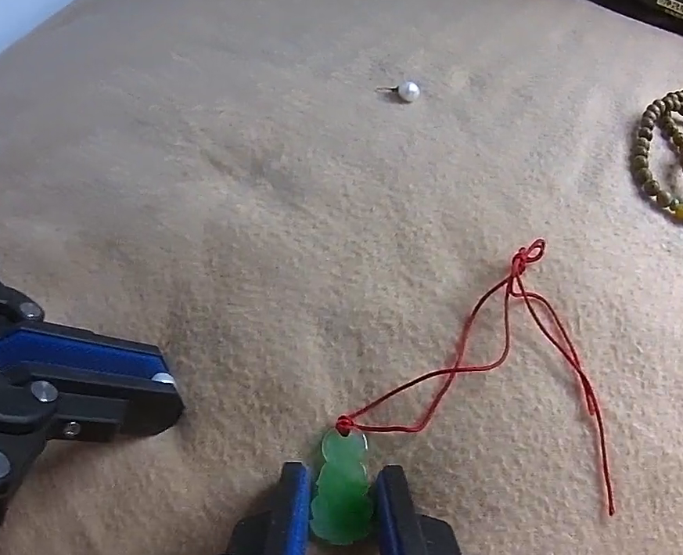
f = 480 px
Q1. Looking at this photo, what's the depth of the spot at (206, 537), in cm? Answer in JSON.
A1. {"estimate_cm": 11.2}

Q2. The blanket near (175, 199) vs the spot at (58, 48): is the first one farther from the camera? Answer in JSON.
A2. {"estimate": false}

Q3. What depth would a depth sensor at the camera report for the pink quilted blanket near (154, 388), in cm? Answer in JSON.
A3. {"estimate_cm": null}

